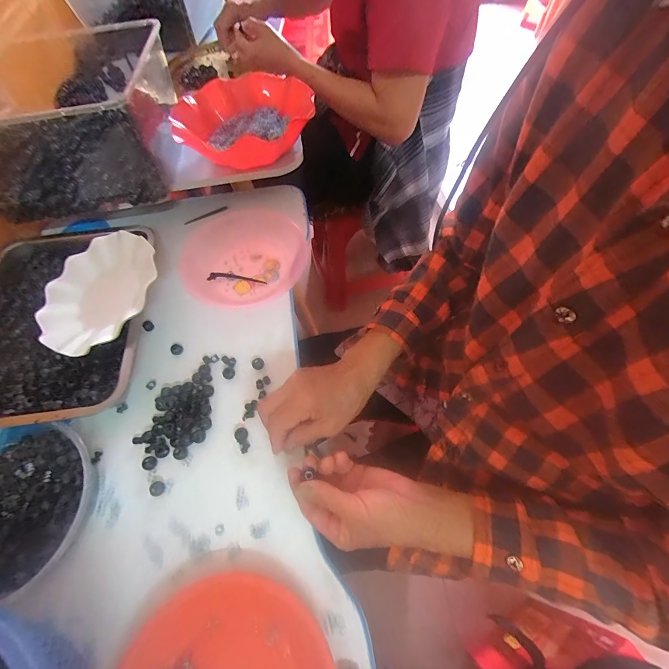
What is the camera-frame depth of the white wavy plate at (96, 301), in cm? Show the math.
Opposite edges: (146, 240), (46, 347)
True span parallel to the image plane ~ 20.3 cm
Span in the image = sqrt((146 - 46)**2 + (347 - 240)**2) = 146 px
Focal length ~ 330 px
Distance from the camera = focal length * true span / span in the image = 330 * 20.3 / 146 = 45.9 cm
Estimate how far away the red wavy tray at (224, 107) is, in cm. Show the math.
Opposite edges: (172, 134), (315, 109)
True span parallel to the image plane ~ 25.0 cm
Span in the image = sqrt((315 - 172)**2 + (134 - 109)**2) = 145 px
Distance from the camera = focal length * true span / span in the image = 330 * 25.0 / 145 = 56.9 cm
